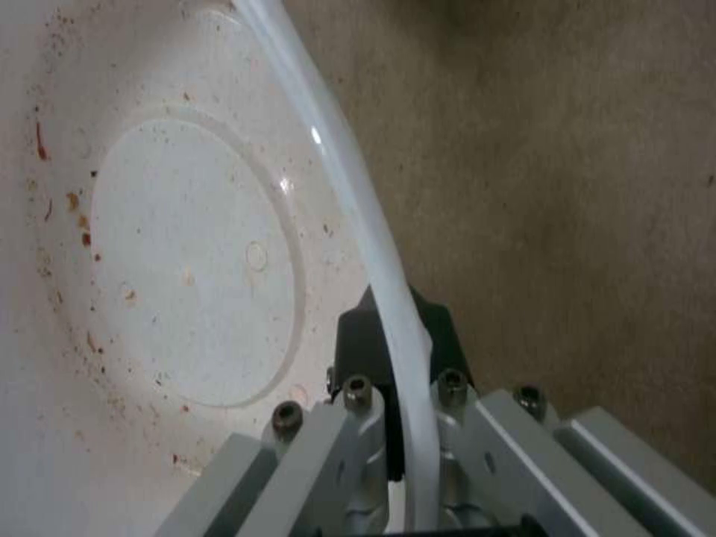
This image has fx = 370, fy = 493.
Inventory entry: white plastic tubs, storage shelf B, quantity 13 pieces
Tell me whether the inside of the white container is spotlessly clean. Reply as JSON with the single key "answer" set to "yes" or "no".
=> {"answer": "no"}
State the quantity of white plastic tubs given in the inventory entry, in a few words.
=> 13 pieces
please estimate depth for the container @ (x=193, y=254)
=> 0.161 meters
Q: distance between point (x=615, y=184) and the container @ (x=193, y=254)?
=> 0.694 meters
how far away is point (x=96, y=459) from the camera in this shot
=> 0.183 meters
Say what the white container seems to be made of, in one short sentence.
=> It seems to be made of plastic.
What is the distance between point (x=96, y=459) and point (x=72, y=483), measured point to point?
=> 0.011 meters
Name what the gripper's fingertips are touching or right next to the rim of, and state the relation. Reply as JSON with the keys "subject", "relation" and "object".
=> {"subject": "gripper", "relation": "next to", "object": "white container"}
